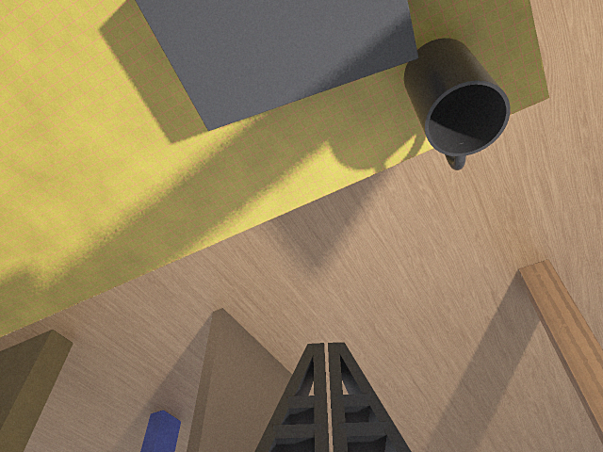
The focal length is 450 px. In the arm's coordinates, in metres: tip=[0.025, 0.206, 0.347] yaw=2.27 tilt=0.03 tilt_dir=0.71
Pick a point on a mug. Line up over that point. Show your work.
Mug: pixel (462, 108)
Going straight down, the gripper lands at: (310, 23)
Gap right in the image ≈ 0.141 m
Gap up in the image ≈ -0.099 m
Image right, in the arm's axes = (cos(yaw), sin(yaw)) = (cos(2.27), sin(2.27)) = (-0.644, 0.765)
Image up, in the arm's axes = (-sin(yaw), cos(yaw)) = (-0.765, -0.644)
Move = gap right * image right + gap up * image up = 0.141 * (-0.644, 0.765) + (-0.099) * (-0.765, -0.644) = (-0.015, 0.172) m
New position = tip + move = (0.025, 0.206) + (-0.015, 0.172) = (0.010, 0.378) m
Distance to move = sqrt((-0.015)^2 + 0.172^2) = 0.173 m
Lined up already (within 0.02 m)? 0.173 >= 0.02, so no
